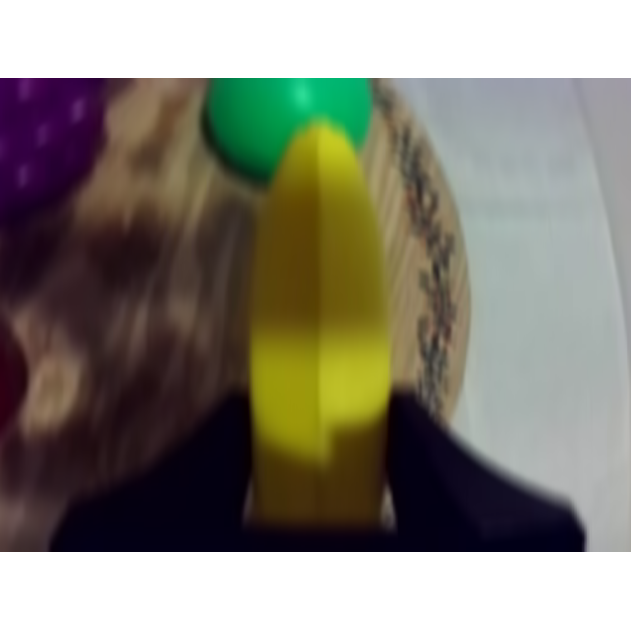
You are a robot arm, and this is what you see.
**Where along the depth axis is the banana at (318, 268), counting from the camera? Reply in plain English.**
The banana at (318, 268) sits 4.5 in from the camera.

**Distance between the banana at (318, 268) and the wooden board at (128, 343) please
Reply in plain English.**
Going straight from the banana at (318, 268) to the wooden board at (128, 343) covers 3.8 in.

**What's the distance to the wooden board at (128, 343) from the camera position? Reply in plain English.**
The z-distance from the camera to the wooden board at (128, 343) is 7.0 in.

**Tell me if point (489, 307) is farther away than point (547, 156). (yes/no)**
No.

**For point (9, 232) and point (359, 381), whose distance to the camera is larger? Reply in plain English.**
Of point (9, 232) and point (359, 381), the more distant from the viewpoint is point (9, 232).

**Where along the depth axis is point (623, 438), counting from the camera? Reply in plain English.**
From the lens, point (623, 438) is about 13.0 in away.

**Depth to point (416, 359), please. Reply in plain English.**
Relative to the camera, point (416, 359) sits at a depth of 8.9 in.

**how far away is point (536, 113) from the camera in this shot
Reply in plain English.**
From where the picture was taken, point (536, 113) is about 12.2 in away.

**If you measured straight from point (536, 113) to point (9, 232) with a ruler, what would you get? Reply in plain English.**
The direct distance between point (536, 113) and point (9, 232) works out to 13.3 in.

